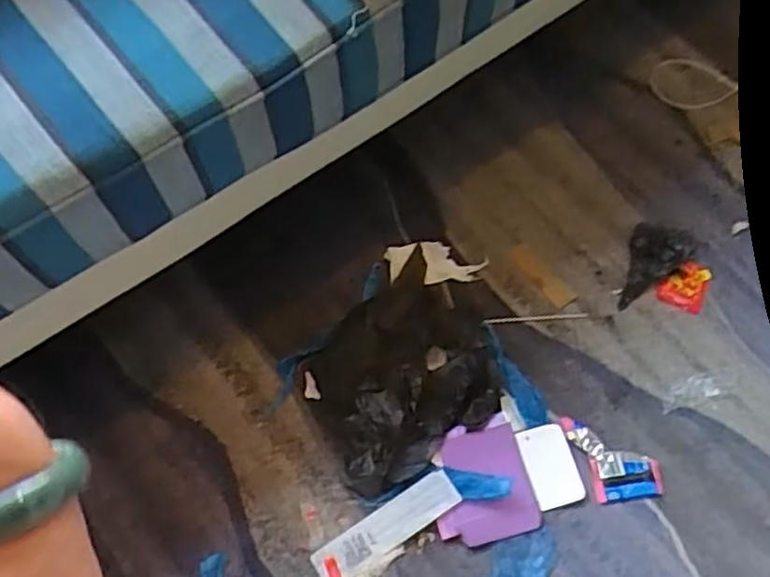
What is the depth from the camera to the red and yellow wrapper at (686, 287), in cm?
101.2
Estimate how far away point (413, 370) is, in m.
0.902
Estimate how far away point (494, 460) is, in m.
0.864
